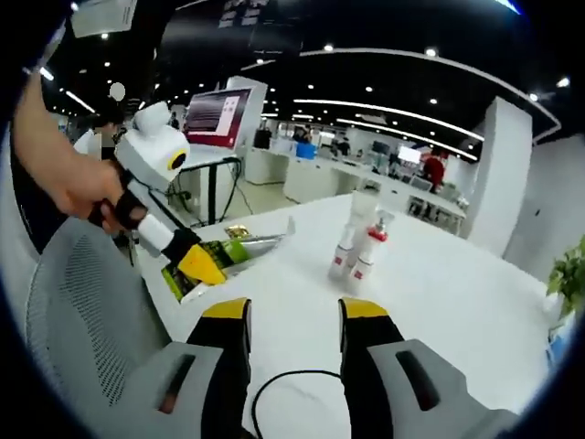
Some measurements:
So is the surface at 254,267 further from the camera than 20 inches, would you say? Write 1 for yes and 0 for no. 0
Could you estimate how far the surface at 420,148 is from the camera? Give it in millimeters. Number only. 4345
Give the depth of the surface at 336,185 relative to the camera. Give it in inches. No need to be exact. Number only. 119
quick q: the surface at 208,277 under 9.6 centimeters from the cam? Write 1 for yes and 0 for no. 0
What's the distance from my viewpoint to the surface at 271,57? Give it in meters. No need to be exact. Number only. 0.44
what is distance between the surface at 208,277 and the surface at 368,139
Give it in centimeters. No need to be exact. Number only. 553
